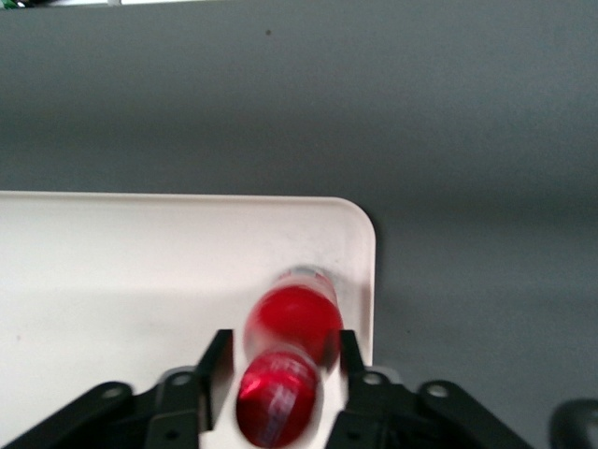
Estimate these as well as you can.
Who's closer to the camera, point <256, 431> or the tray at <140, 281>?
Point <256, 431>.

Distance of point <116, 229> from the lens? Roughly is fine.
12 in.

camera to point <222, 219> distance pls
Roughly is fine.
12 in.

